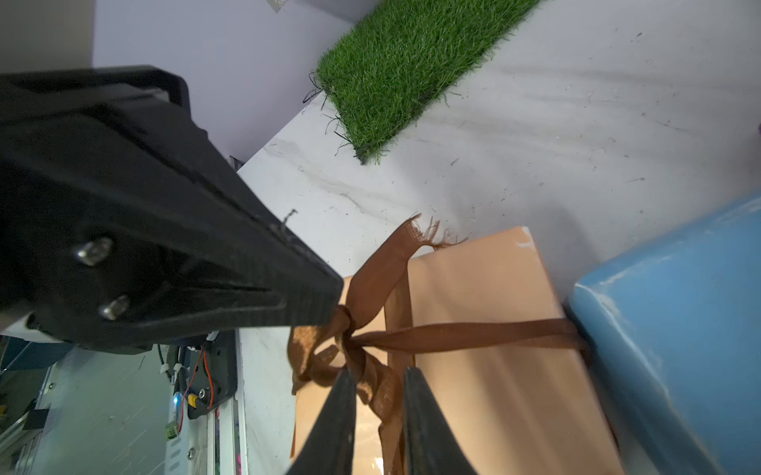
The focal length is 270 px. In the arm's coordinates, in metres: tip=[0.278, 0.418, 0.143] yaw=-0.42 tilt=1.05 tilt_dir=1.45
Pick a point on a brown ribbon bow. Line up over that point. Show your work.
Brown ribbon bow: at (535, 332)
Where the gripper would land: (456, 388)
Error right in the picture ~ 0.055 m
Error up in the picture ~ 0.021 m
Picture right, in the arm's axes = (cos(yaw), sin(yaw)) = (cos(-0.42), sin(-0.42)) = (0.913, -0.408)
Picture up, in the arm's axes = (-sin(yaw), cos(yaw)) = (0.408, 0.913)
Move = error right * picture right + error up * picture up = 0.055 * (0.913, -0.408) + 0.021 * (0.408, 0.913) = (0.059, -0.003) m
Target = tip + move = (0.278, 0.418) + (0.059, -0.003) = (0.337, 0.415) m
Length of the move = sqrt(0.059**2 + (-0.003)**2) = 0.059 m
Lined up to begin with (within 0.02 m)? 0.059 >= 0.02, so no
